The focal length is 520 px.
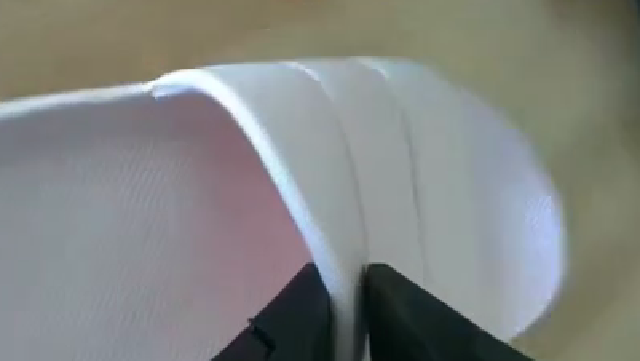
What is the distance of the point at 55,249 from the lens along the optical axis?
0.448 ft

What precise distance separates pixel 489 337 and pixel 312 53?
11.9 centimetres

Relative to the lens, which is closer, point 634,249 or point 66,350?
point 66,350

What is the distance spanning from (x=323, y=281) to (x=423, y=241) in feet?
0.168

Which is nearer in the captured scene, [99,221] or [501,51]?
[99,221]

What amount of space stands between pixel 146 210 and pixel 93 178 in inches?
0.67

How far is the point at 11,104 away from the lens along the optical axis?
5.25 inches

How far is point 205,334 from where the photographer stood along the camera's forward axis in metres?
0.153

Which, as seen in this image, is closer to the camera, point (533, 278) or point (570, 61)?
point (533, 278)

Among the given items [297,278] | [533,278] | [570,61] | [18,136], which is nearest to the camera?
[297,278]

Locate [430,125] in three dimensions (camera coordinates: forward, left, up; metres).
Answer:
(0.149, -0.031, 0.016)

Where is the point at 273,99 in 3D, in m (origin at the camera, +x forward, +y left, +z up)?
(0.110, 0.010, 0.017)

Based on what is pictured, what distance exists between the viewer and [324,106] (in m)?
0.120

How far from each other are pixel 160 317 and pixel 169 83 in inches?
2.63

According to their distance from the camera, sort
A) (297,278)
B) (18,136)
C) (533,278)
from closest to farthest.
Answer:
(297,278) → (18,136) → (533,278)

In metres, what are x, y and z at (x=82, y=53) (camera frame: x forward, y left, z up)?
(0.141, 0.066, 0.035)

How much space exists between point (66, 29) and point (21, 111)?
0.026 metres

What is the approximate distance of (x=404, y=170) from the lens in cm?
13.6

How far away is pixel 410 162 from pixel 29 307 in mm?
109

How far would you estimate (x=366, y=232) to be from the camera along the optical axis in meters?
0.114

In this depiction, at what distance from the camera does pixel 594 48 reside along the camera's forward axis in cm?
22.2

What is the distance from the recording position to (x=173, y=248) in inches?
5.91

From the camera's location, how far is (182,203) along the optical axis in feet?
0.497
